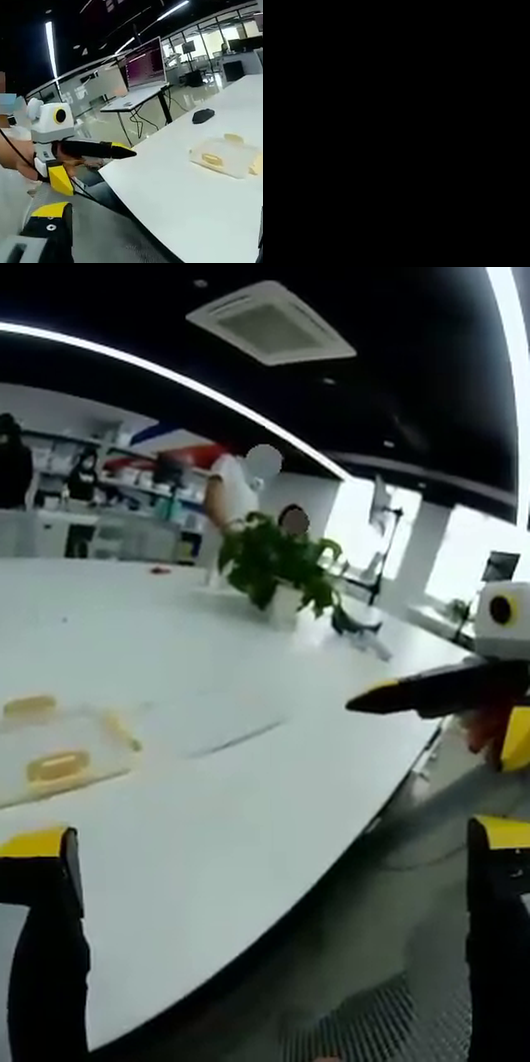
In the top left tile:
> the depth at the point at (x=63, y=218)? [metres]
Roughly 0.088 metres.
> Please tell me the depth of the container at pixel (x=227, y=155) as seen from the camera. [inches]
Looks like 13.7 inches.
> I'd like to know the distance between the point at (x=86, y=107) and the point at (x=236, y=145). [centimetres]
Looks like 506.6 centimetres.
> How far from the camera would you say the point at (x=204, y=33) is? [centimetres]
414.1 centimetres, roughly.
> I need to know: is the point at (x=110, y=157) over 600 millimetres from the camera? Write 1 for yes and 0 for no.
0
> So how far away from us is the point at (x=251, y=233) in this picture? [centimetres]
Roughly 16.2 centimetres from the viewpoint.
